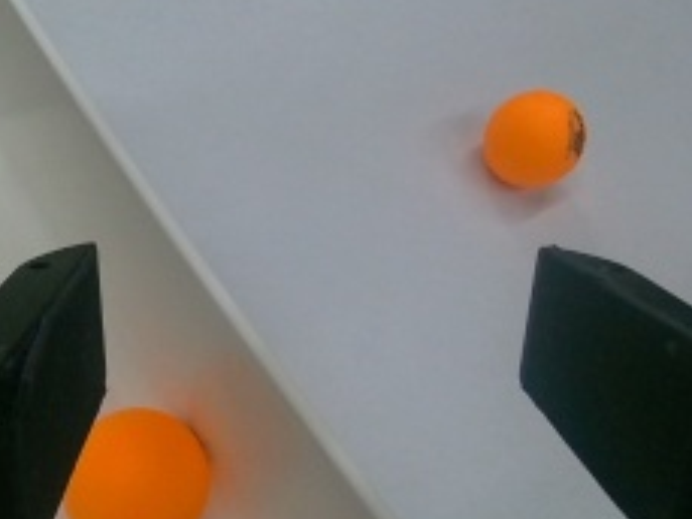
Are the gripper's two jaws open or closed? Open
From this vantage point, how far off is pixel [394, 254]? 26.8 cm
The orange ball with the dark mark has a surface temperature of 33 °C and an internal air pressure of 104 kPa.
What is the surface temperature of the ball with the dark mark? Its surface temperature is 33 °C.
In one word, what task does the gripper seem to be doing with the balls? Picking
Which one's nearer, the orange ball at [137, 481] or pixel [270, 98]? the orange ball at [137, 481]
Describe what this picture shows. Two orange balls, one with a dark mark on it, lie on pale surfaces divided by a diagonal edge, with a dark gripper jaw on each side of the view.
